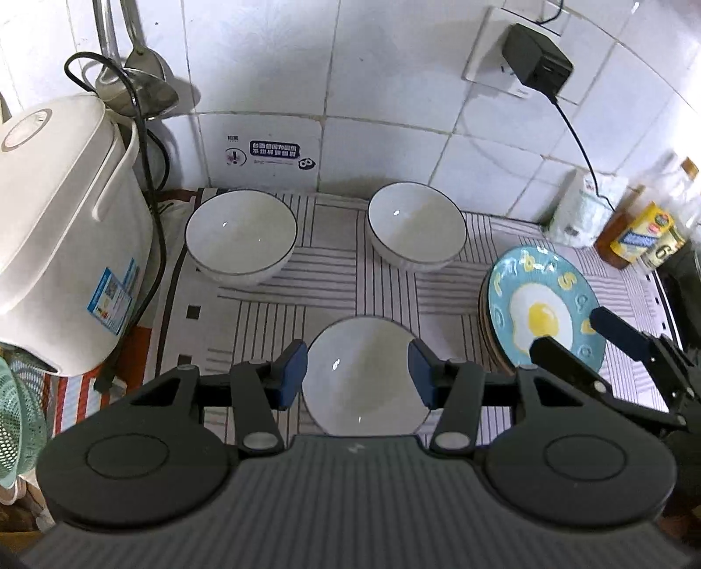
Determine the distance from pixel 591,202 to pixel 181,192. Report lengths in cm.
58.9 cm.
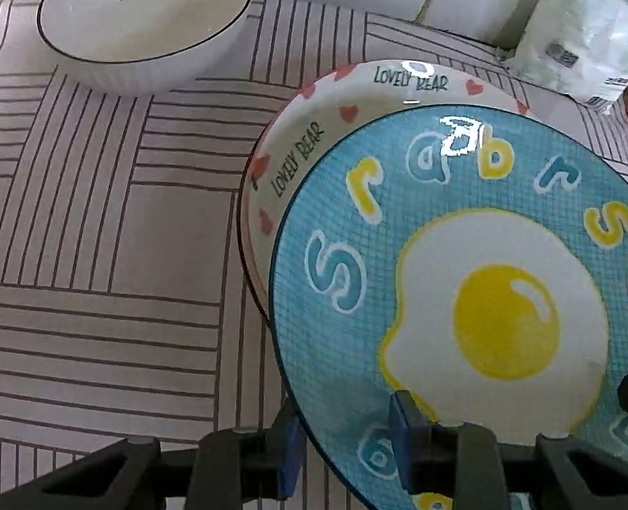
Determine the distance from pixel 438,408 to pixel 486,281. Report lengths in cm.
6.1 cm.
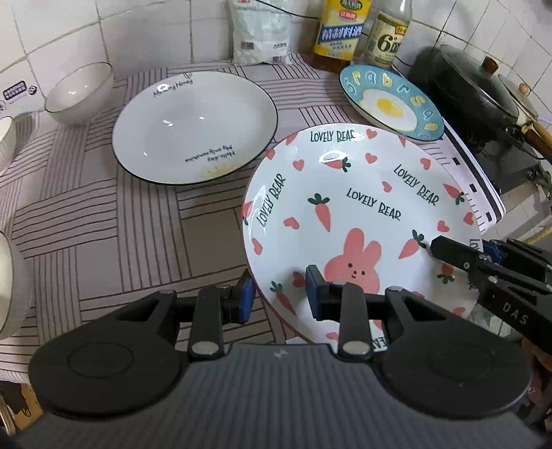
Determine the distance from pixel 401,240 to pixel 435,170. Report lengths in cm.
7.5 cm.
